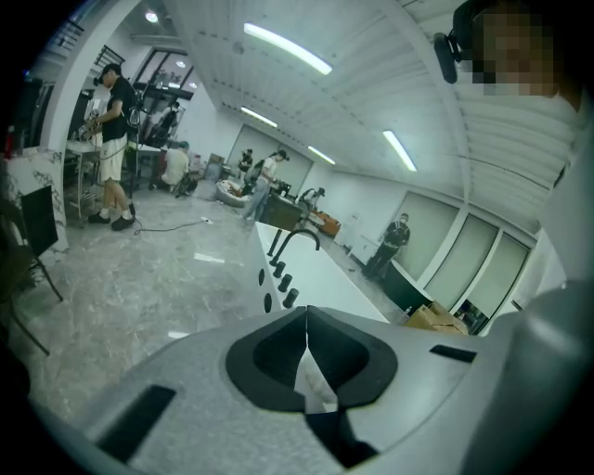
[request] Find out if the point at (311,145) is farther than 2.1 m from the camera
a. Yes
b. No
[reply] a
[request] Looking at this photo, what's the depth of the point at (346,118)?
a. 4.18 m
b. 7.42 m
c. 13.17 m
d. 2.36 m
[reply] d
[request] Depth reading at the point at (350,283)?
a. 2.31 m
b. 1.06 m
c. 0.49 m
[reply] b
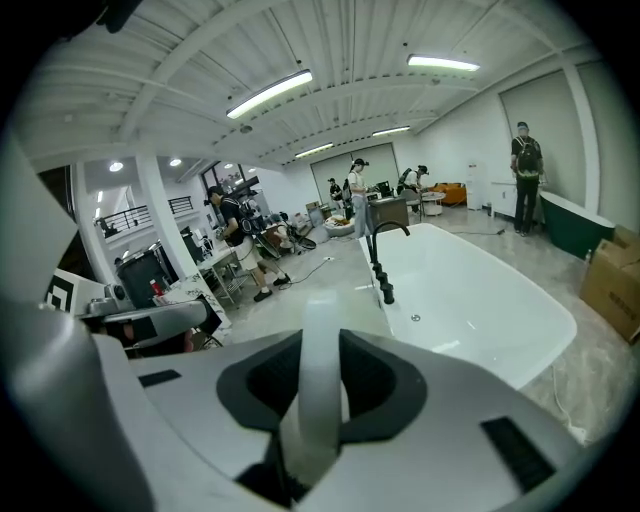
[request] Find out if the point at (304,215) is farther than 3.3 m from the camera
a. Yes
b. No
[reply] a
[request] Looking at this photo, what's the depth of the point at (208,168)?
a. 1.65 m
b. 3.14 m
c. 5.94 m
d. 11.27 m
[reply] c
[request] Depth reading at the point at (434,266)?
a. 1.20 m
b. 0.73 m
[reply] a
